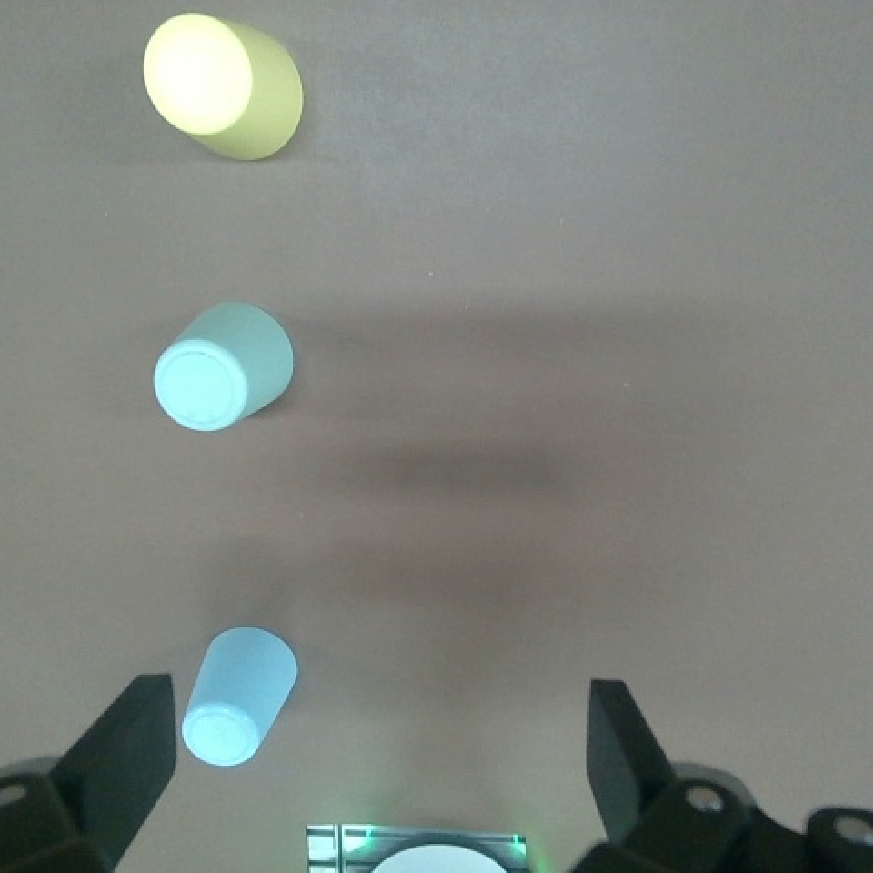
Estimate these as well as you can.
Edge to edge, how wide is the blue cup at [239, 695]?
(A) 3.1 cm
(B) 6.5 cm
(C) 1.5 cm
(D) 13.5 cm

B

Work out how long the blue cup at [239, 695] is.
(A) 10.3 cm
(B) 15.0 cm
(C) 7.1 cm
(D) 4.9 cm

A

